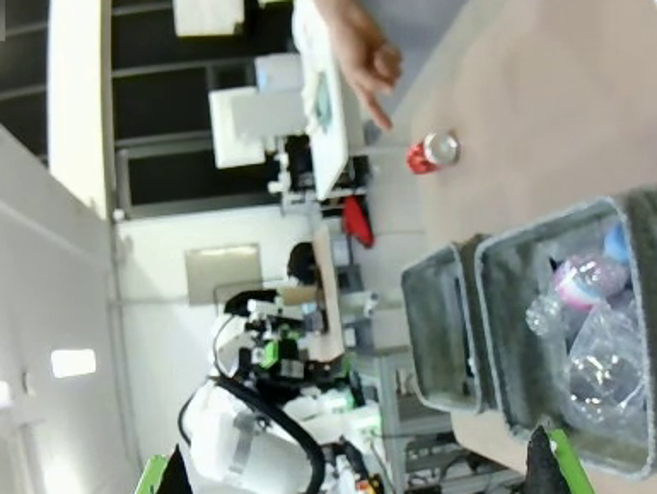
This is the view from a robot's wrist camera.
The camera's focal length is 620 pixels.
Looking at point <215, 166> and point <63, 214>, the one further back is point <215, 166>.
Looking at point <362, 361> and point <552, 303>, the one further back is point <362, 361>.
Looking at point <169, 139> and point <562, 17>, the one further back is point <169, 139>.
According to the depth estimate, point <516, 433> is 2.1 feet from the camera.
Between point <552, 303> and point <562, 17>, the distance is 1.0 feet.
